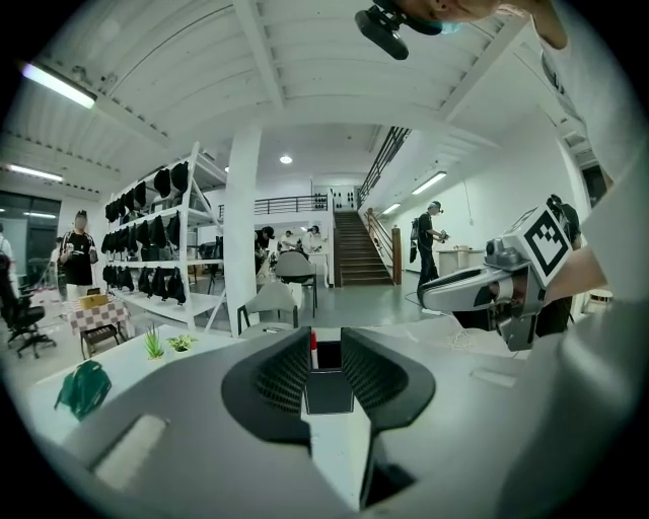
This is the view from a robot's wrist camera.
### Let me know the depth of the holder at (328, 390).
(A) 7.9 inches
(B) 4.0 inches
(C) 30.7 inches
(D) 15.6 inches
A

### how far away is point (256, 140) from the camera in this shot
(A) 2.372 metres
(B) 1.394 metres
B

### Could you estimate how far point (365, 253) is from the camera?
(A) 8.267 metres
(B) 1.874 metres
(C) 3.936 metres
C

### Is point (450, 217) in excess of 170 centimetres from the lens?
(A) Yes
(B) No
A

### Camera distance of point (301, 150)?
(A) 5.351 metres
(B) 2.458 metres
A

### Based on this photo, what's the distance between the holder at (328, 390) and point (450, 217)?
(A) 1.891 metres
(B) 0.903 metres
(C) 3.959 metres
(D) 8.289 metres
C

